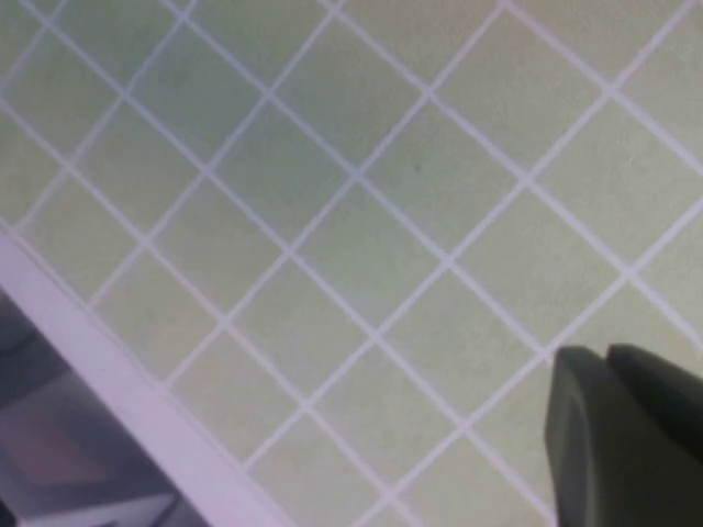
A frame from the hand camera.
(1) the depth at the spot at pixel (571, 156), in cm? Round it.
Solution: Approx. 25 cm.
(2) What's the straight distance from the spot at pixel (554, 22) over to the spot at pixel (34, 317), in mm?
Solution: Approx. 247 mm.
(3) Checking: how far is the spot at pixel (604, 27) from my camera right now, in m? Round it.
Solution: Approx. 0.24 m.
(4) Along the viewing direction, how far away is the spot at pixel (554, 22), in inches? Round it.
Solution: Approx. 10 in.
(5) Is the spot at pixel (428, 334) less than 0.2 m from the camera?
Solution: No.
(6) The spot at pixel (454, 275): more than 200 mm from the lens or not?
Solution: Yes.
